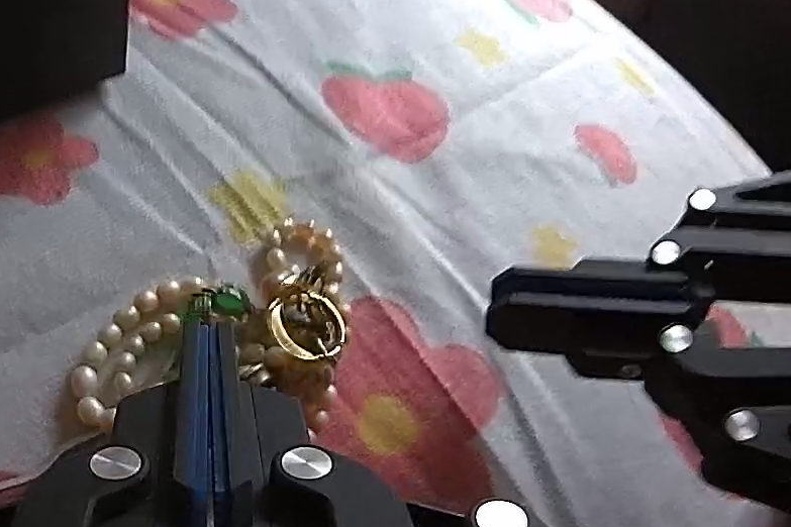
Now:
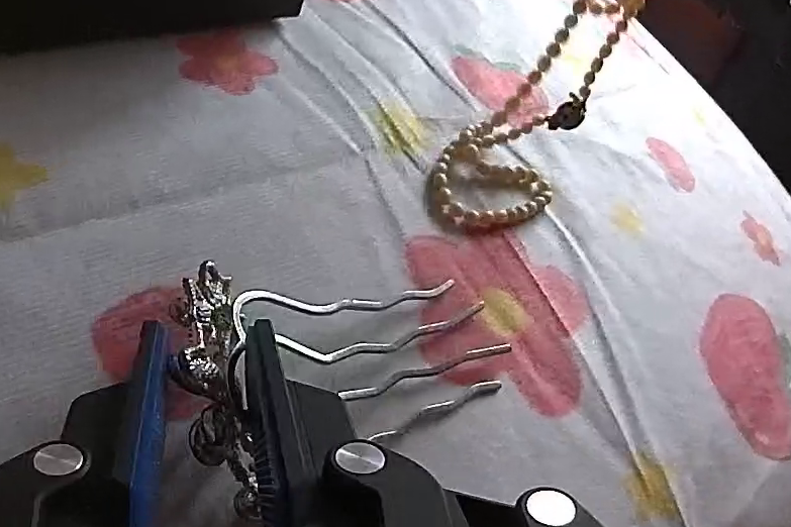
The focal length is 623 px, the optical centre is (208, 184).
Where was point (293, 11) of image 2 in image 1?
[118, 69]
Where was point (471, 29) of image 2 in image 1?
[347, 37]
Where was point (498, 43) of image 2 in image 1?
[383, 47]
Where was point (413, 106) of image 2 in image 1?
[270, 167]
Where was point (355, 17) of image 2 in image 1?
[199, 57]
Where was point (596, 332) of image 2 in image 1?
[513, 417]
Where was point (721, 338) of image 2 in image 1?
hidden
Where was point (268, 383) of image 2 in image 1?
on the gripper
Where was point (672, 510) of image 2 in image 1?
out of view
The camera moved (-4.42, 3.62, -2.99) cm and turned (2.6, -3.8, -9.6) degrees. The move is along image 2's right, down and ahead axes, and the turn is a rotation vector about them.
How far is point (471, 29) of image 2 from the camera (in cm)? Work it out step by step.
Same point in image 1: (347, 37)
Lens distortion: too large to triangulate
Estimated depth ≈ 27.0 cm
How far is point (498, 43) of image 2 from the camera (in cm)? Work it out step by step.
Same point in image 1: (383, 47)
Lens distortion: too large to triangulate
Estimated depth ≈ 26.8 cm
